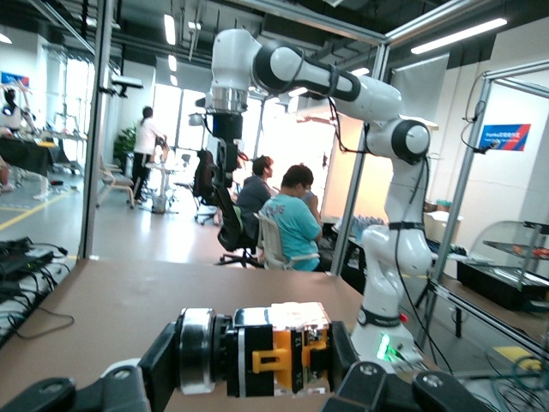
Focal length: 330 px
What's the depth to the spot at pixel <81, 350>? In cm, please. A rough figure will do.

The camera is 82 cm from the spot at pixel <81, 350>.

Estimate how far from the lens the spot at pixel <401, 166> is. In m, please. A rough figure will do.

That's 0.89 m.

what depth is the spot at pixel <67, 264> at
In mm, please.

That's 1261 mm.

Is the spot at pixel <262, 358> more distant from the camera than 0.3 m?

No.

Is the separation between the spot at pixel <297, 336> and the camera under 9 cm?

No.

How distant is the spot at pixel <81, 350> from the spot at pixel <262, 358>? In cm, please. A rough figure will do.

Close to 88 cm.

